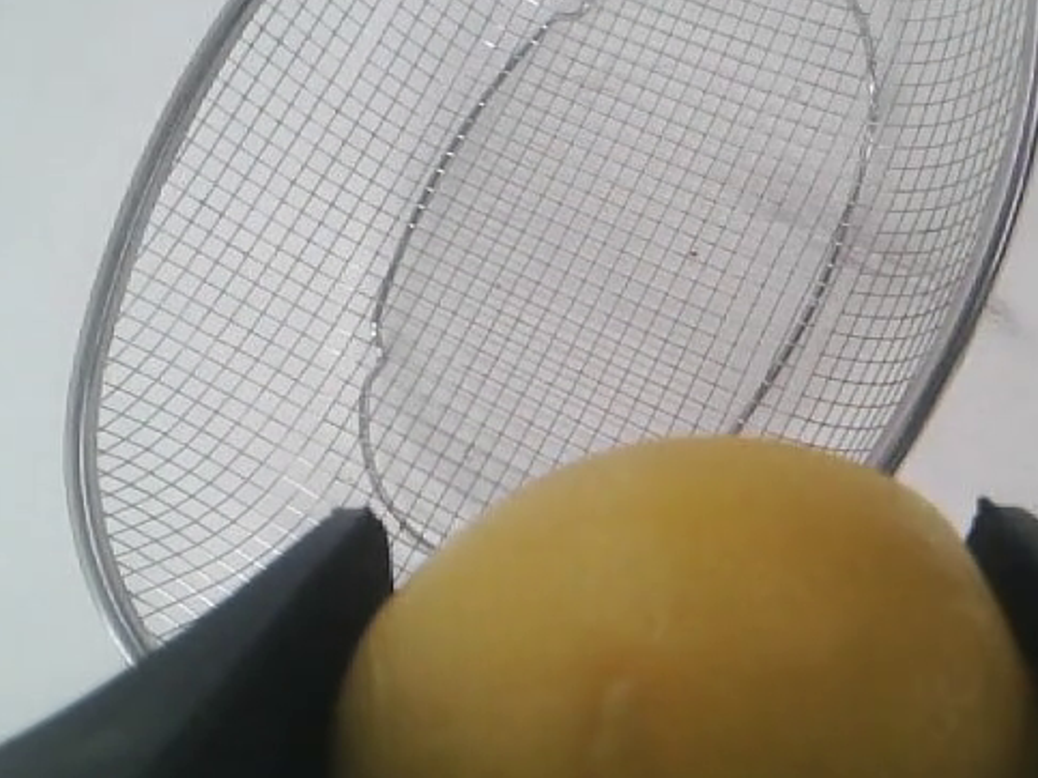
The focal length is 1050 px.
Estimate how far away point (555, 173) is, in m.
0.327
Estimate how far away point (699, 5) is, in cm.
33.5
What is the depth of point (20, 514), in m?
0.335
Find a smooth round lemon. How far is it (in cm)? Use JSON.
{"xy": [714, 650], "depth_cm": 8.1}
